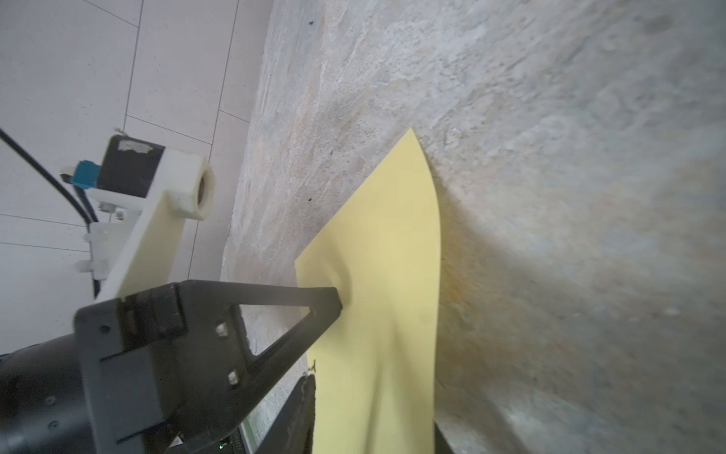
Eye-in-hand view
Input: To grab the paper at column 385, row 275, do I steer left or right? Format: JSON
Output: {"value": "right"}
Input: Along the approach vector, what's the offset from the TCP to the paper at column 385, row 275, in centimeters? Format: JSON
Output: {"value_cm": 5}
